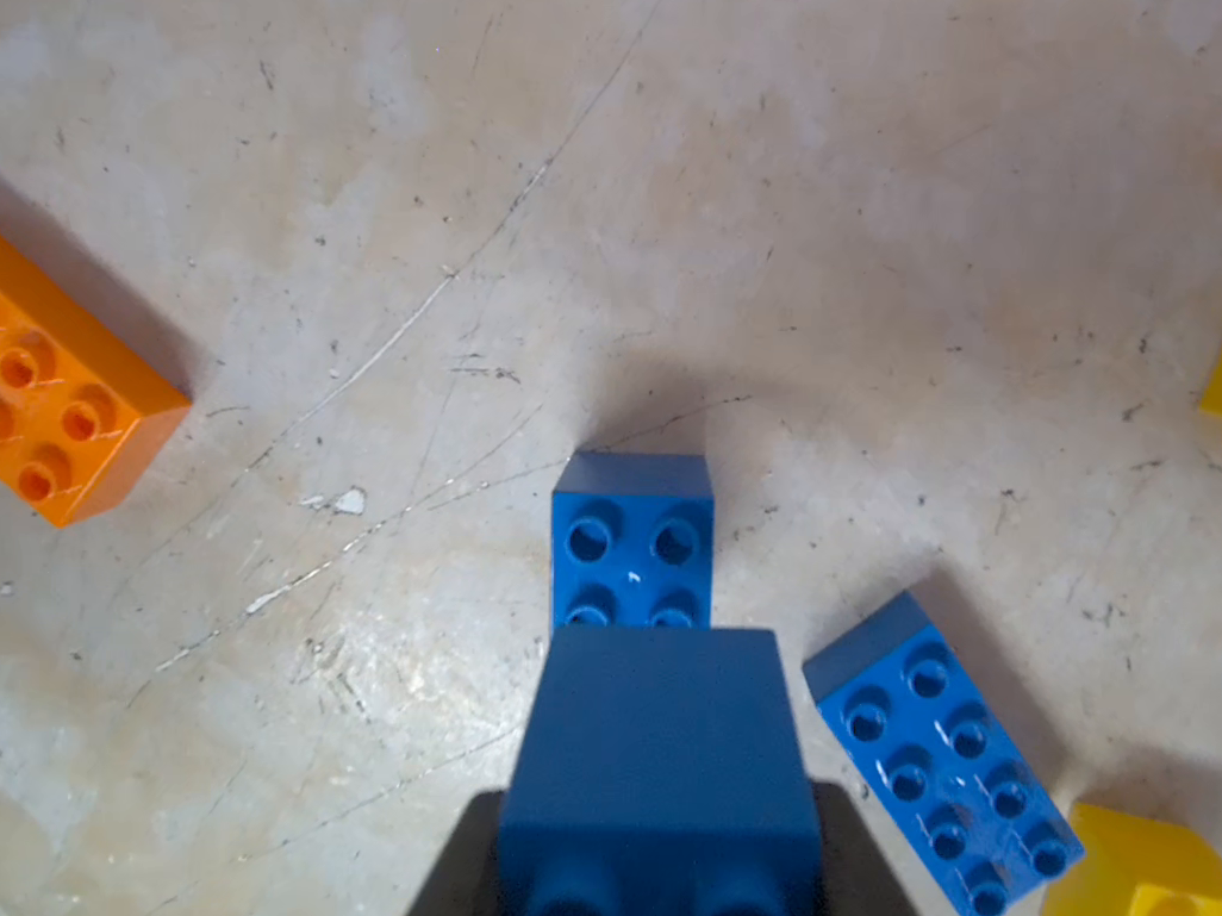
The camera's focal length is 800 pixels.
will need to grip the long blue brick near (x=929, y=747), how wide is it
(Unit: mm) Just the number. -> 30
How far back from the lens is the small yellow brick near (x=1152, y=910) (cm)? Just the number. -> 17.4
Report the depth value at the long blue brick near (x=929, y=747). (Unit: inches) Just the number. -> 7.1
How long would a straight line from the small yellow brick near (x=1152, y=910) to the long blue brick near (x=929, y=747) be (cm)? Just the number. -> 5.6
